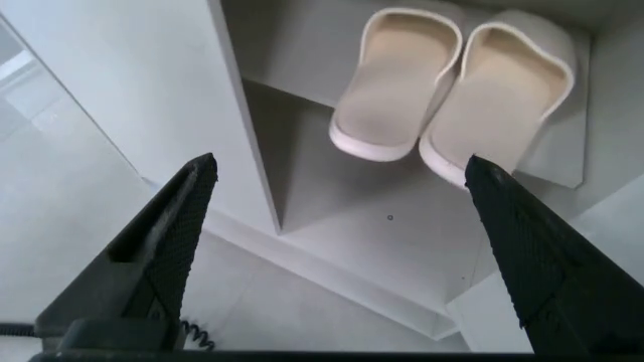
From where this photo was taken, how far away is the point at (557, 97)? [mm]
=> 259 mm
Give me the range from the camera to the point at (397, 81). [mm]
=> 269 mm
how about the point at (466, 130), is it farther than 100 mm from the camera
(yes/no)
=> yes
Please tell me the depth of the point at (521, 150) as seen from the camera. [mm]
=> 248 mm
